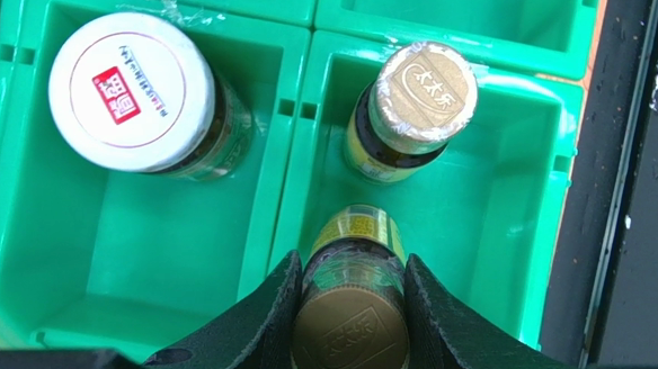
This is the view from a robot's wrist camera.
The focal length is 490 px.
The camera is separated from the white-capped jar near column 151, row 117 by 7 inches.
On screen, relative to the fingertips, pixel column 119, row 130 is higher.
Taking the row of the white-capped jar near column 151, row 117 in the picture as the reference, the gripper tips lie below it.
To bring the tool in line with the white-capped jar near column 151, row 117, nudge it left.
